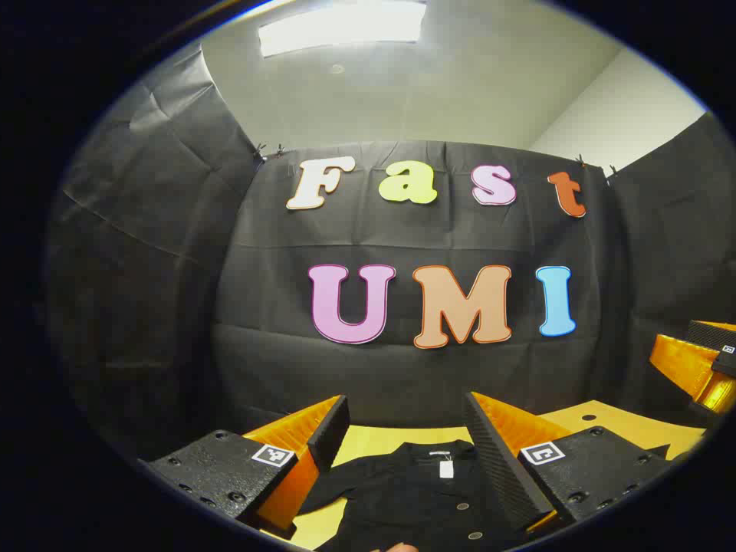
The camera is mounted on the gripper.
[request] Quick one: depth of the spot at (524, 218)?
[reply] 0.781 m
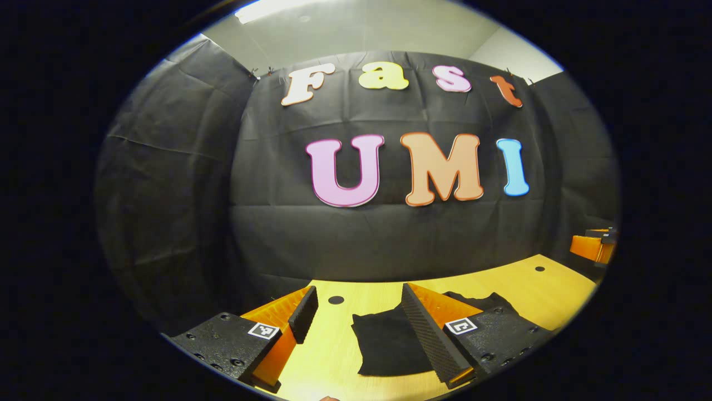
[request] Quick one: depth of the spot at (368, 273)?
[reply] 0.647 m
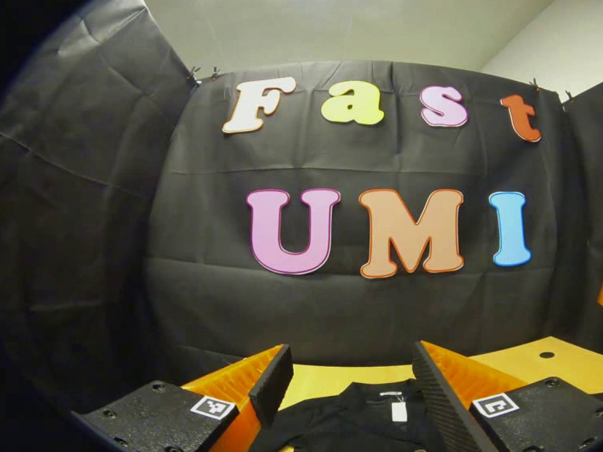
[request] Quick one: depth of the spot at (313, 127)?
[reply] 0.858 m
